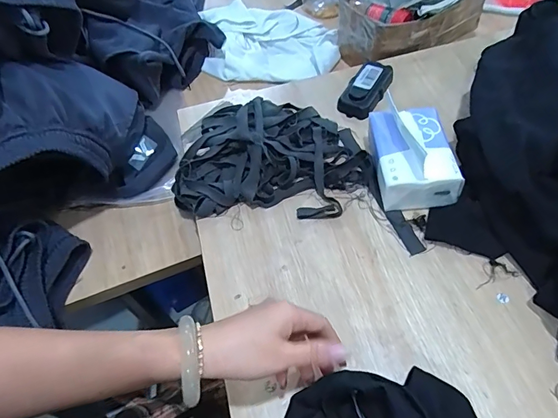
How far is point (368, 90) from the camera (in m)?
0.600
